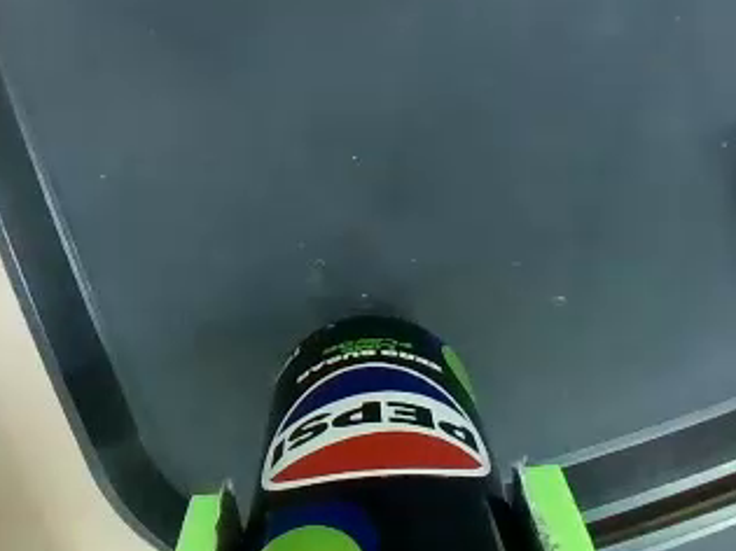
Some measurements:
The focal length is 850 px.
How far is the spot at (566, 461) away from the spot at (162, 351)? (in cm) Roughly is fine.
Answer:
12
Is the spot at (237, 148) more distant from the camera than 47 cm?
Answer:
No.
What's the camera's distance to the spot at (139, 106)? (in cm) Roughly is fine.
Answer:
20
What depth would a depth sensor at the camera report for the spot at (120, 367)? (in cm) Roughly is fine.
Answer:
22
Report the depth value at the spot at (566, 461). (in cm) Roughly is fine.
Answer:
24
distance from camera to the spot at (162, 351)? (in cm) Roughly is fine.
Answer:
22
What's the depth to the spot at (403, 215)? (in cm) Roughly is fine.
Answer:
22
